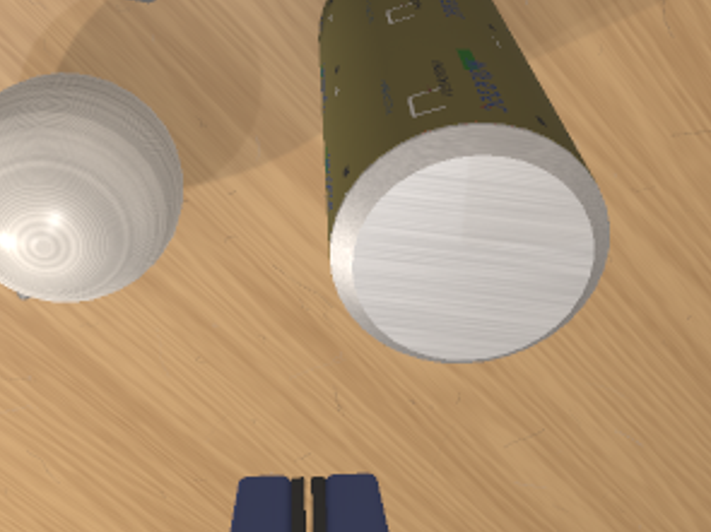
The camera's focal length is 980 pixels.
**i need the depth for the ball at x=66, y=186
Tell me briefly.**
From the viewpoint of this photo, the ball at x=66, y=186 is 0.250 m away.

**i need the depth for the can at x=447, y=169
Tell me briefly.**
From the viewpoint of this photo, the can at x=447, y=169 is 0.173 m away.

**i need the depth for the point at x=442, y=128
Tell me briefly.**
From the viewpoint of this photo, the point at x=442, y=128 is 0.173 m away.

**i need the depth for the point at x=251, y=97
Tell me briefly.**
From the viewpoint of this photo, the point at x=251, y=97 is 0.306 m away.

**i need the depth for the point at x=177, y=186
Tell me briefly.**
From the viewpoint of this photo, the point at x=177, y=186 is 0.278 m away.

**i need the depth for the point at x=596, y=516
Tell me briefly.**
From the viewpoint of this photo, the point at x=596, y=516 is 0.413 m away.

